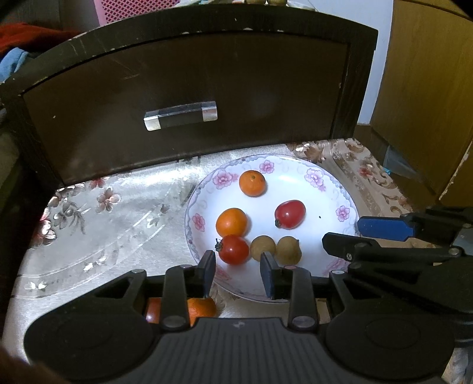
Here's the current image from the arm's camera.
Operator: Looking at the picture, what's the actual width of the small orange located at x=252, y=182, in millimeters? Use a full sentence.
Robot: From the image, the width of the small orange located at x=252, y=182 is estimated at 31 mm.
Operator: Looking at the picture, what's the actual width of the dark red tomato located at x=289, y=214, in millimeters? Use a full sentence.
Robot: From the image, the width of the dark red tomato located at x=289, y=214 is estimated at 33 mm.
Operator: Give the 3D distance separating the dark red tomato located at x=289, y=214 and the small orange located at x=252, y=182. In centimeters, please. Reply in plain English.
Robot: Straight-line distance, the dark red tomato located at x=289, y=214 to the small orange located at x=252, y=182: 5.9 cm.
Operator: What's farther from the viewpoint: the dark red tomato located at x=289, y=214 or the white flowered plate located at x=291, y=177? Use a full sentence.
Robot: In terms of distance to the camera, between the dark red tomato located at x=289, y=214 and the white flowered plate located at x=291, y=177 the larger belongs to the white flowered plate.
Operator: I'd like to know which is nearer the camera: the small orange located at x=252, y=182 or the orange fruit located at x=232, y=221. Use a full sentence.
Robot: In the comparison between the small orange located at x=252, y=182 and the orange fruit located at x=232, y=221, the closer to the camera is the orange fruit.
